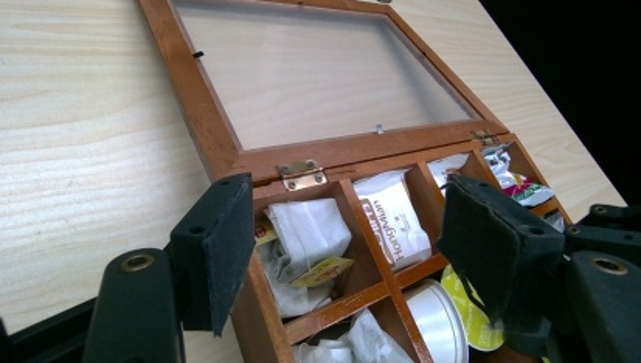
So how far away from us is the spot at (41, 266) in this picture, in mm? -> The camera sees the spot at (41, 266) at a depth of 150 millimetres.
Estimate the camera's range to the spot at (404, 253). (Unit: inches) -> From where the picture was taken, the spot at (404, 253) is about 7.8 inches away.
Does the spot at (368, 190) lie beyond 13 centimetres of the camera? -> yes
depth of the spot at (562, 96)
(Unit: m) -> In this image, the depth of the spot at (562, 96) is roughly 0.606 metres.
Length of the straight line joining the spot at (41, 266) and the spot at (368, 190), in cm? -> Between the spot at (41, 266) and the spot at (368, 190), the distance is 16.7 centimetres.
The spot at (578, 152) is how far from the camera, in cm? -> The camera is separated from the spot at (578, 152) by 45.3 centimetres.
